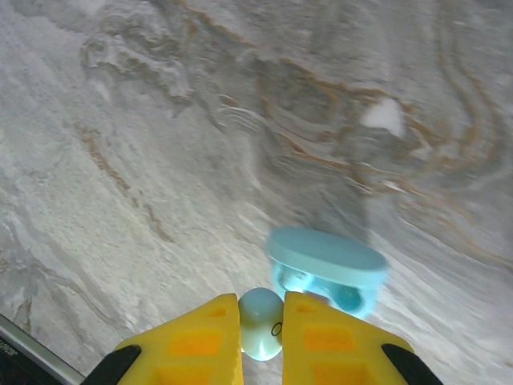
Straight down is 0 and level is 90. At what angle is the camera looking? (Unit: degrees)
23
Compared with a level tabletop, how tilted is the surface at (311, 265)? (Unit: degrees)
5
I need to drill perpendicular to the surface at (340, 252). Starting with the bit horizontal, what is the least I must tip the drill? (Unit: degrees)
7
